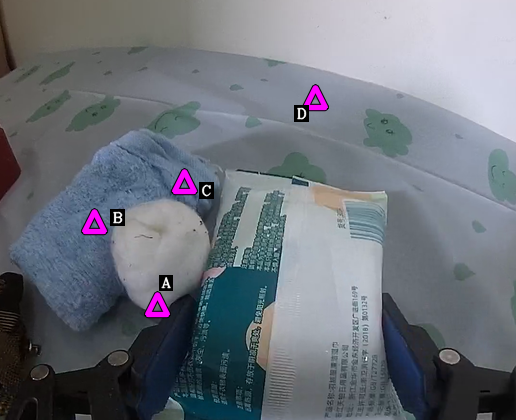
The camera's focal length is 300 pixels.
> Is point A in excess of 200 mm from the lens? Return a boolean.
False
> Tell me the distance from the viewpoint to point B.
Around 119 mm
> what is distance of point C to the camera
Around 149 mm
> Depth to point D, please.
Around 265 mm
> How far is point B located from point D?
Around 224 mm
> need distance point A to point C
Around 68 mm
